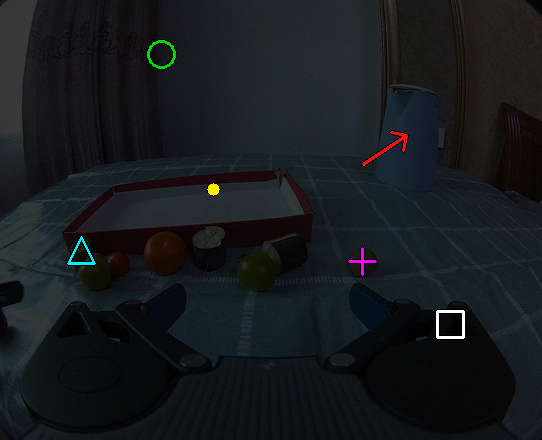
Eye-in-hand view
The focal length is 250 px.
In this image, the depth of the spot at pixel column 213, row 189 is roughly 44 centimeters.
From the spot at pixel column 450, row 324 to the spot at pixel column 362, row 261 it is 17 centimeters.
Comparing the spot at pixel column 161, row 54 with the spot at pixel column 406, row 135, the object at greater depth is the spot at pixel column 161, row 54.
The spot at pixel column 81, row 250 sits 23 centimeters from the camera.
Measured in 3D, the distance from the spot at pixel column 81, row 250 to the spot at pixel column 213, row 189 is 26 centimeters.
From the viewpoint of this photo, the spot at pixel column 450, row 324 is 7 centimeters away.
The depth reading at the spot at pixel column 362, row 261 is 23 centimeters.
